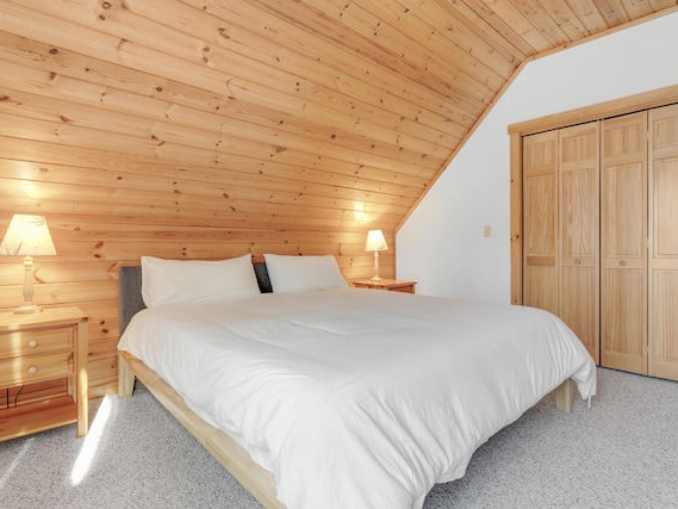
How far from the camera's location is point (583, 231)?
3075 mm

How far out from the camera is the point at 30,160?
2.04 m

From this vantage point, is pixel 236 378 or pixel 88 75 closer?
pixel 236 378

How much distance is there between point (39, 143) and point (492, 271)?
339cm

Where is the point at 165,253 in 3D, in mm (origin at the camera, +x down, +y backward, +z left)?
(-9, -2832, 1237)

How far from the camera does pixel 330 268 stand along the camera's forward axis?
3.40 metres

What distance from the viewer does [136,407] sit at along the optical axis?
7.67 ft

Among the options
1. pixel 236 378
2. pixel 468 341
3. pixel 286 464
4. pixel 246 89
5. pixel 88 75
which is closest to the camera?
pixel 286 464

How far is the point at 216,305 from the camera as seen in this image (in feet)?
7.80

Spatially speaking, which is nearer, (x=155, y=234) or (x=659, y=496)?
(x=659, y=496)

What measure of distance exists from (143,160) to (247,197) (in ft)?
2.64

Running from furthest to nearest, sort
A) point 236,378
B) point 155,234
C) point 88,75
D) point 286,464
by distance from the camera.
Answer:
point 155,234 > point 88,75 > point 236,378 > point 286,464

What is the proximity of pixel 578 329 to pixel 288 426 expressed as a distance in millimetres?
2885

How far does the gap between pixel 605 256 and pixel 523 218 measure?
68 cm

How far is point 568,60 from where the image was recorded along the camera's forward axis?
3.11 m

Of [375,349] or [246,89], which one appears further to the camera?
[246,89]

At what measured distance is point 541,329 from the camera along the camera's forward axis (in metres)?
1.90

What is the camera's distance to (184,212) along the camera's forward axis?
281 cm

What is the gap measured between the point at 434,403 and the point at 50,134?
7.07ft

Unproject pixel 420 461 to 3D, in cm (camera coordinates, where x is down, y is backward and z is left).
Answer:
(58, -111, -23)

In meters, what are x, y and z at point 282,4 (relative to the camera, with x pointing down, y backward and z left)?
(-1.23, -1.96, 0.28)

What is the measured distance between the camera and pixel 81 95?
74.1 inches

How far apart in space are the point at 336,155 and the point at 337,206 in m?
0.66
